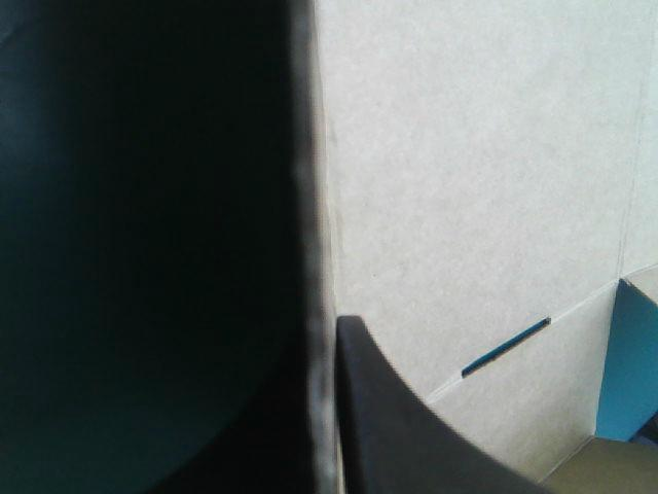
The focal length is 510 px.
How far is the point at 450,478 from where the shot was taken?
2.35 inches

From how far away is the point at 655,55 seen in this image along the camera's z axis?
0.24 meters

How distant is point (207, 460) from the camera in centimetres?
6.6

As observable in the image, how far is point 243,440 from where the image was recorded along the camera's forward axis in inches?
2.78

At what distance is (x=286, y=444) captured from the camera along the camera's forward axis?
0.07 m

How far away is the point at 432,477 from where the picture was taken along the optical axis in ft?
0.20

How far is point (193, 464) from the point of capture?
65 mm

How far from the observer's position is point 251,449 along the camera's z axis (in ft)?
0.22

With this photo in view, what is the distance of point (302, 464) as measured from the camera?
0.210ft
